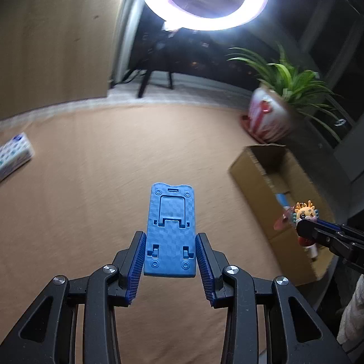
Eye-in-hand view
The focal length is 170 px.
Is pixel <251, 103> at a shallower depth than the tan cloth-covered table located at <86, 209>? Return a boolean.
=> False
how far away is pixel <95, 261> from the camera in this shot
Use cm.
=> 16.0 centimeters.
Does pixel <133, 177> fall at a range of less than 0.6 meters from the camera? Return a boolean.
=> True
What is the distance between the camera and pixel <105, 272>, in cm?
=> 7.0 centimeters.
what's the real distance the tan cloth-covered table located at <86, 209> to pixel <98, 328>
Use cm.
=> 18.0 centimeters.
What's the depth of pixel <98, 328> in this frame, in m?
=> 0.037 meters.
